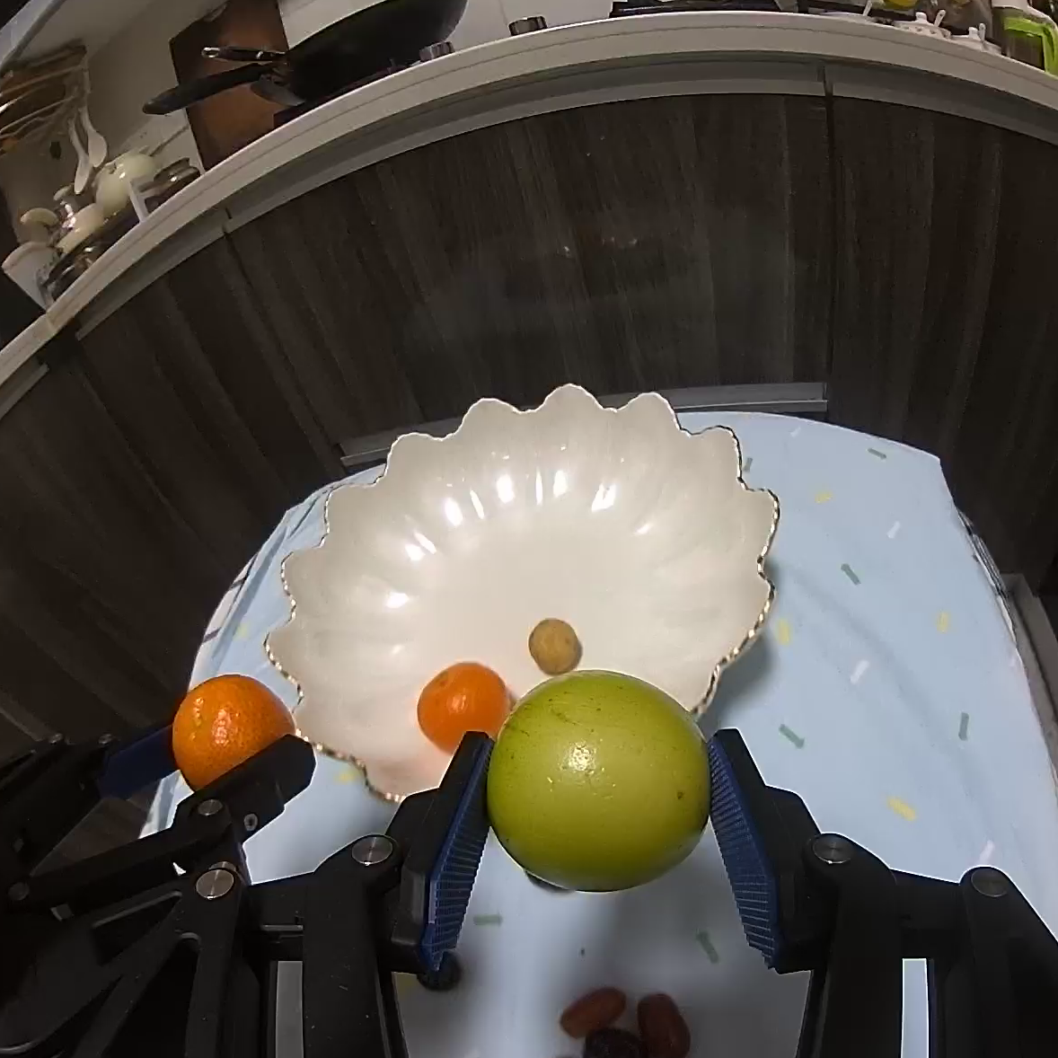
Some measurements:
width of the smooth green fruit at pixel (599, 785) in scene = 4.2 centimetres
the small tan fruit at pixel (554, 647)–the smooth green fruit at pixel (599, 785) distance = 19.3 centimetres
